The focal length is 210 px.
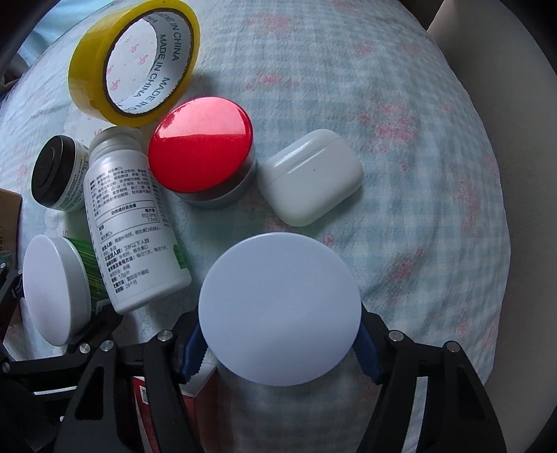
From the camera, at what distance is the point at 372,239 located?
11.9 centimetres

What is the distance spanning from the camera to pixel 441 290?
11.9 cm

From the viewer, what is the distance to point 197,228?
0.393 ft

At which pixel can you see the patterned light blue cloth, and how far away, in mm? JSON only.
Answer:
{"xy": [400, 122], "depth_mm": 124}

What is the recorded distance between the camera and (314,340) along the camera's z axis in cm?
7.7

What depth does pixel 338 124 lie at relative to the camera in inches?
4.84

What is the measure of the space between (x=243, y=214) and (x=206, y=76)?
0.384 ft

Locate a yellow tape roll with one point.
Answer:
(134,61)

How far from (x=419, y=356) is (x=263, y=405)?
104mm

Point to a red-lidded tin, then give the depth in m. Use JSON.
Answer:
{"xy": [202, 150], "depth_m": 0.085}

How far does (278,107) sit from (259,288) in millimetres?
115

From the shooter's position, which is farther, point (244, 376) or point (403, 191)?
point (403, 191)

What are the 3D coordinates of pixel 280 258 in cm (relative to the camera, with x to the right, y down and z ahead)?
(0.0, 0.8, 8.1)

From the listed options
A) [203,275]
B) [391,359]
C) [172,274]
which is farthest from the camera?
[203,275]

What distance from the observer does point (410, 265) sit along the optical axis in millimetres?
118

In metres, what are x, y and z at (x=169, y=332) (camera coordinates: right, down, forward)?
(-0.045, 0.039, 0.074)

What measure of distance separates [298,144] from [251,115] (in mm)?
42

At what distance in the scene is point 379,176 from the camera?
0.121 meters

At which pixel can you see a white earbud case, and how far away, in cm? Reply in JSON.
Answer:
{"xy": [312, 176], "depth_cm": 10.8}

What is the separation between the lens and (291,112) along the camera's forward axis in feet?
0.403

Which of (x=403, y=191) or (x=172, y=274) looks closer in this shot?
(x=172, y=274)
